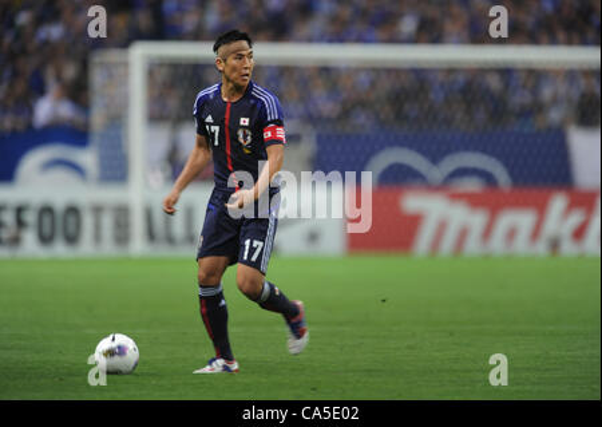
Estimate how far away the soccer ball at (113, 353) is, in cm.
1240.2
